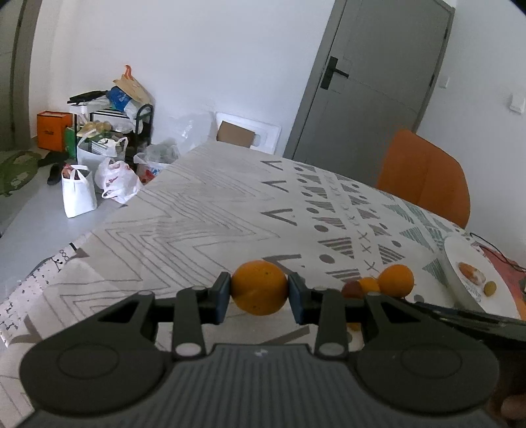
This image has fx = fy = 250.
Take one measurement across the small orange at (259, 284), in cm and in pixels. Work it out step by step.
Actual span ≈ 3.3 cm
Endpoints: (259, 260), (259, 315)
Apparent span = 315 - 260 = 55 px
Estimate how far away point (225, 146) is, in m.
0.467
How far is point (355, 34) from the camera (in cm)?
117.6
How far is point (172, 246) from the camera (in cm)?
21.3
